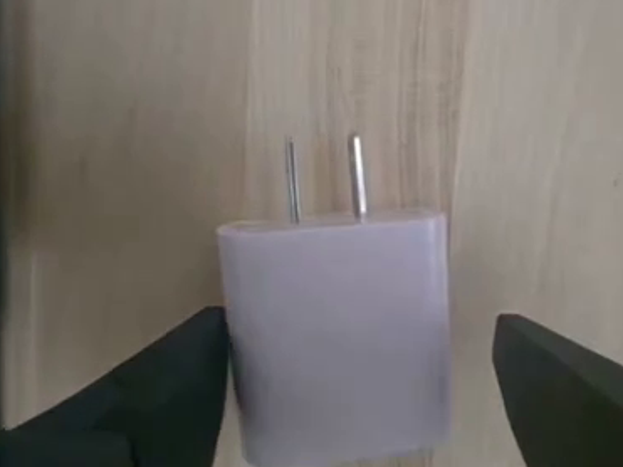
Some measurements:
| the white wall charger distance from fingertips | 1.8 cm. |
